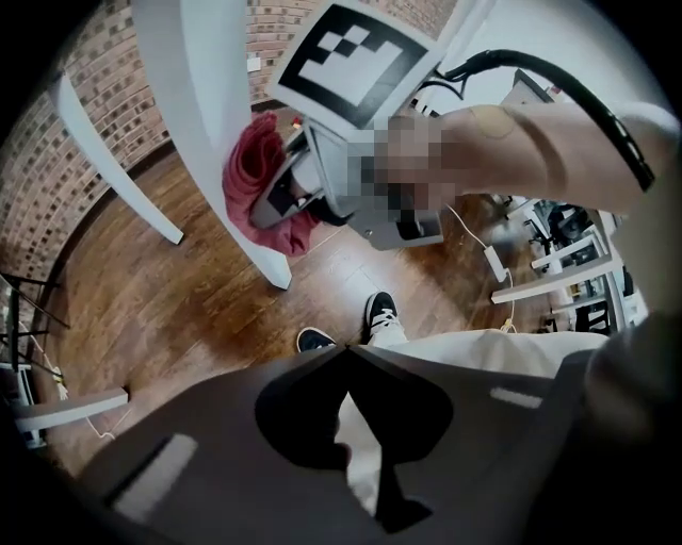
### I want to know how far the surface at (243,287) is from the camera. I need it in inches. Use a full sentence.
The surface at (243,287) lies at roughly 19.4 inches from the camera.

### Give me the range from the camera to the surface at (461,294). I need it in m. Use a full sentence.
The depth of the surface at (461,294) is 0.699 meters.

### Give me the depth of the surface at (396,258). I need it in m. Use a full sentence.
Along the camera's viewing axis, the surface at (396,258) is 0.669 meters out.

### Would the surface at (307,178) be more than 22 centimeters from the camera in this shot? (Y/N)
N

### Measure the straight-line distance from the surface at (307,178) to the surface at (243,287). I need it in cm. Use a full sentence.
Measured in 3D, the distance from the surface at (307,178) to the surface at (243,287) is 51.1 centimeters.

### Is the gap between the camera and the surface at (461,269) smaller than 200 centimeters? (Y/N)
Y

